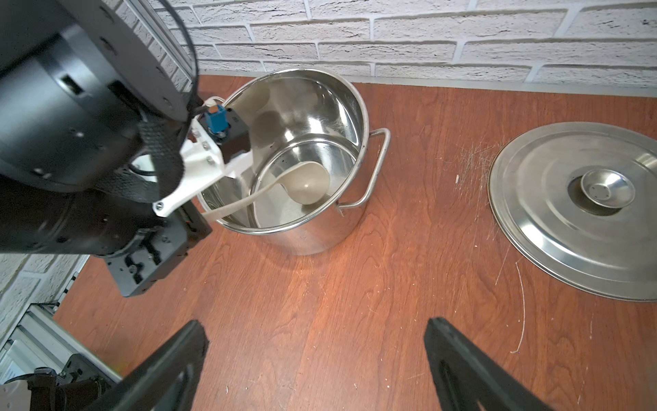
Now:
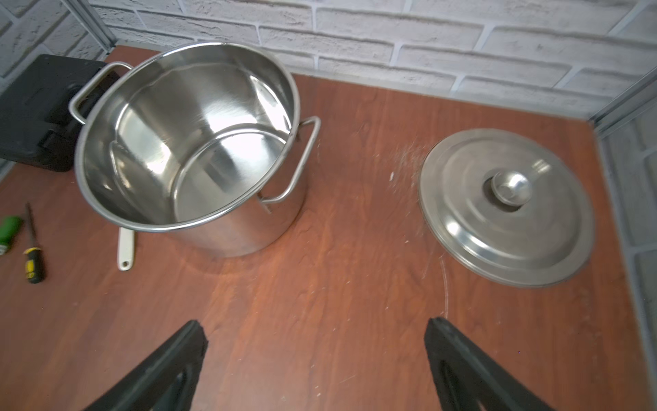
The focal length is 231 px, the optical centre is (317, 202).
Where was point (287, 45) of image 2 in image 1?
[345, 57]
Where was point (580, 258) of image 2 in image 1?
out of view
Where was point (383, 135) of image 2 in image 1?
[446, 137]
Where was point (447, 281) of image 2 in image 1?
[524, 289]
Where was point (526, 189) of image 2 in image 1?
[627, 190]
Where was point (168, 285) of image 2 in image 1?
[252, 277]
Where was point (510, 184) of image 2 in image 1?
[605, 184]
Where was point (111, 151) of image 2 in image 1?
hidden
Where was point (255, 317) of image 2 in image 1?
[326, 310]
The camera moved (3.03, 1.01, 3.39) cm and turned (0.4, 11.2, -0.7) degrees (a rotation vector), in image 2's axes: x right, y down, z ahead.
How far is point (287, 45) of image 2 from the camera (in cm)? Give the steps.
Same point in image 1: (345, 57)
Lens distortion: small, but non-square pixels can throw off triangulation
Estimated depth ≈ 51.0 cm
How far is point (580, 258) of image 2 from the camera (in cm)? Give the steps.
Same point in image 1: out of view, so can't triangulate
Estimated depth ≈ 33.9 cm
